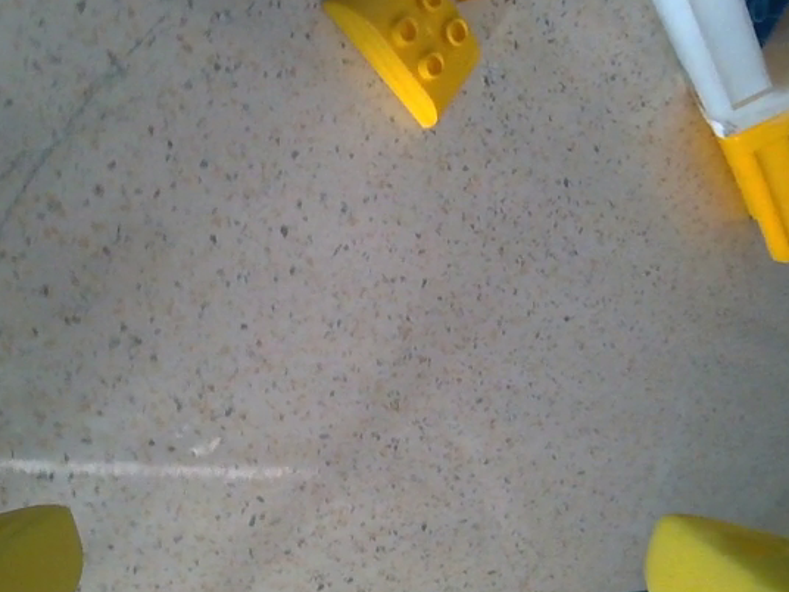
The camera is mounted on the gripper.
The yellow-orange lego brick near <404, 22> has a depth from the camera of 20 cm.
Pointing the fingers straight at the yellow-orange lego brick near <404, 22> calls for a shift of 1 cm to the right and 8 cm up.
